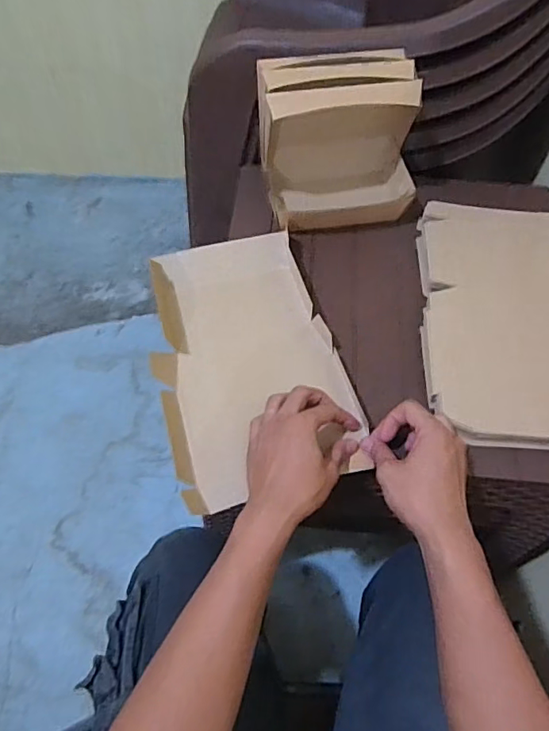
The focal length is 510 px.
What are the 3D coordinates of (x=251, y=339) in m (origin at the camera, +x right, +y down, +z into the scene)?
(-0.026, -0.030, 0.599)

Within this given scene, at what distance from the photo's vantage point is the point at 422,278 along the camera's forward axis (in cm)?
64.6

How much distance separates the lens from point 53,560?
102.0 cm

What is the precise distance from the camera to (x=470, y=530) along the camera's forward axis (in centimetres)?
43.3

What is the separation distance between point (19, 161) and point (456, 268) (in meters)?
1.467

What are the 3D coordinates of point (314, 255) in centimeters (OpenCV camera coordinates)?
(5.1, -14.1, 66.0)

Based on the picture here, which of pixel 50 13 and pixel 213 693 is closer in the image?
pixel 213 693

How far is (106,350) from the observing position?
1.291 m

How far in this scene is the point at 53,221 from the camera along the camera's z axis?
149.2 cm

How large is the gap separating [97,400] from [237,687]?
956 mm

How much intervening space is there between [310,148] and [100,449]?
795mm

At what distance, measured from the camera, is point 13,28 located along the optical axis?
1258mm

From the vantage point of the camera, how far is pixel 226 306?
2.024 ft

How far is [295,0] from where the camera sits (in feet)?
3.361

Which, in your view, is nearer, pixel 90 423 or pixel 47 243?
pixel 90 423

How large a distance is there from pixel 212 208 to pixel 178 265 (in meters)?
0.276

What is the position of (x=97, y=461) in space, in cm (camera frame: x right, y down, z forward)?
(-39.3, 21.4, 113.9)

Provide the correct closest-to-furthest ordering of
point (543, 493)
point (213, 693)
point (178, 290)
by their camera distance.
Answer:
point (213, 693)
point (543, 493)
point (178, 290)

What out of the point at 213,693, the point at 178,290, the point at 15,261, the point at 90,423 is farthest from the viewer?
the point at 15,261

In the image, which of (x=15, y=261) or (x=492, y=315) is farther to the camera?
(x=15, y=261)

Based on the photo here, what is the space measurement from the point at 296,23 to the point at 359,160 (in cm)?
51.5

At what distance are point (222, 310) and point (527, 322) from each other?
35.9 cm

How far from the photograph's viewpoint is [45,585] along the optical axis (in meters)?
0.994
